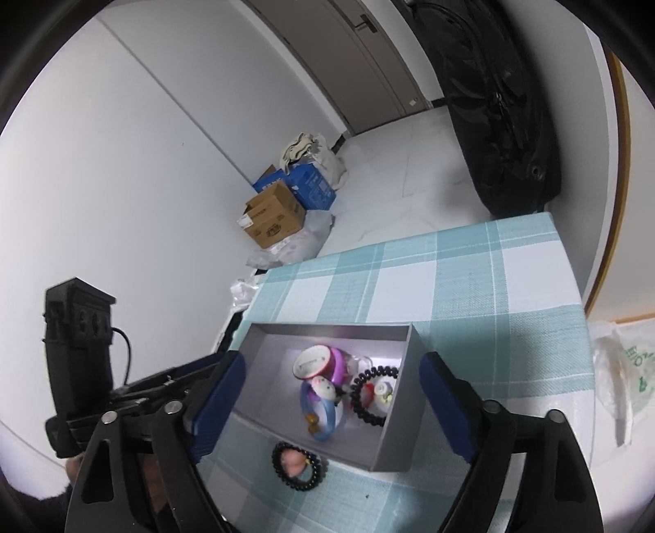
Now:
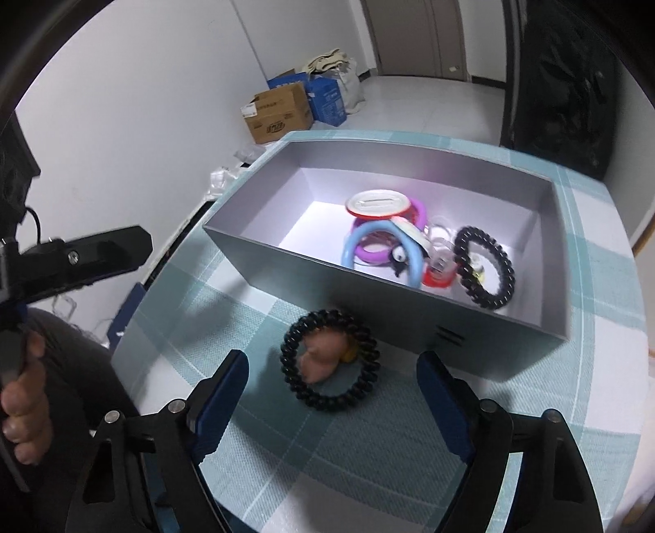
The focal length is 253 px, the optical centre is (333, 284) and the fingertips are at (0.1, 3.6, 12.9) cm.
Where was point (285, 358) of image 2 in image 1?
[276, 464]
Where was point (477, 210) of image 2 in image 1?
[379, 348]
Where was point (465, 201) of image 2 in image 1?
[368, 345]
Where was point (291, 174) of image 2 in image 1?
[261, 346]
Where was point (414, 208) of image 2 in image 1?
[333, 361]
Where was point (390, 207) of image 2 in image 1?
[316, 367]
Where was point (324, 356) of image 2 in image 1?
[294, 463]
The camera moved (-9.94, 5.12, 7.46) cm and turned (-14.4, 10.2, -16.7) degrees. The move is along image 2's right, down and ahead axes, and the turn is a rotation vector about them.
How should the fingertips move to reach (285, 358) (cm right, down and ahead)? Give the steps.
Match in image 1: (276, 464)
Lens distortion: too large to triangulate
Depth ≈ 12.4 cm
Right of the camera ≈ -2.5 cm
Down from the camera ≈ 3.8 cm
Offset = (right, down, depth) - fingertips = (-2.5, 3.8, 12.4) - (0.1, 3.6, 12.9) = (-2.6, 0.2, -0.5) cm
Is that point where the fingertips would close? maybe
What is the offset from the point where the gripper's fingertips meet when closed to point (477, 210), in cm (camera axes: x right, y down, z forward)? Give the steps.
Match in image 1: (379, 348)
Lens distortion: too large to triangulate
Depth ≈ 13.8 cm
Right of the camera ≈ 9.2 cm
Down from the camera ≈ -4.7 cm
Offset = (right, down, depth) - fingertips = (9.2, -4.7, 13.8) - (0.1, 3.6, 12.9) = (9.1, -8.3, 0.9) cm
Is that point where the fingertips would close? no
